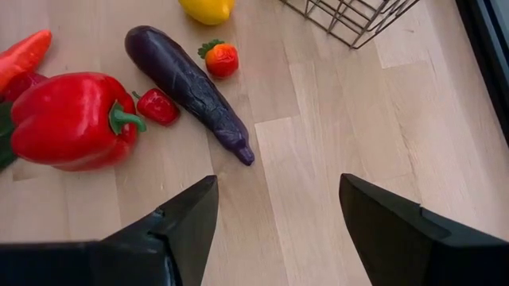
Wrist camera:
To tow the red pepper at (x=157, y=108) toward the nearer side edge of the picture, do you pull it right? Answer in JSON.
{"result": "no"}
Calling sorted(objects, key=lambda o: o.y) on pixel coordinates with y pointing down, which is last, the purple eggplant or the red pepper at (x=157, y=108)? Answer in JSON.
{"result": "the red pepper"}
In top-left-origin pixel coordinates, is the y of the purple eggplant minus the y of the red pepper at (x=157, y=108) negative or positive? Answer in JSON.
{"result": "negative"}
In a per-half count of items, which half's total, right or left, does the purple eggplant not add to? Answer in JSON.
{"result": "right"}
